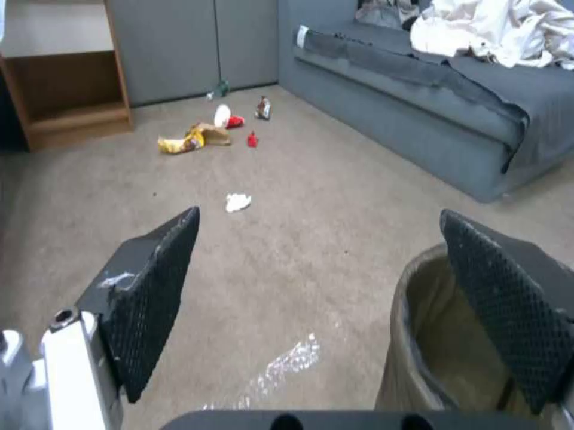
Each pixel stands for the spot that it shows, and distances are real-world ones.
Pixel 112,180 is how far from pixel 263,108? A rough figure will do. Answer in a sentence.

Measured point to point, pixel 263,108 and pixel 112,180 are 769 millimetres apart.

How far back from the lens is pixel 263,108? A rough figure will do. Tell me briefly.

The depth at pixel 263,108 is 1507 millimetres.

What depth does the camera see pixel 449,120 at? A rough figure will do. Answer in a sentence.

From where the picture was taken, pixel 449,120 is about 985 millimetres away.

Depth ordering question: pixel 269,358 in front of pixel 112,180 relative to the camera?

Yes.

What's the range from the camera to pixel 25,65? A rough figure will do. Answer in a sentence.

The distance from the camera to pixel 25,65 comes out to 1185 millimetres.

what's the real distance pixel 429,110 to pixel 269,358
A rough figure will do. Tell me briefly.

Between pixel 429,110 and pixel 269,358, the distance is 871 millimetres.

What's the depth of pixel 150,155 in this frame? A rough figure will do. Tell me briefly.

Pixel 150,155 sits 1159 millimetres from the camera.

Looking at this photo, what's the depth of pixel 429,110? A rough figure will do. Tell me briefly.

Along the camera's viewing axis, pixel 429,110 is 1028 millimetres out.

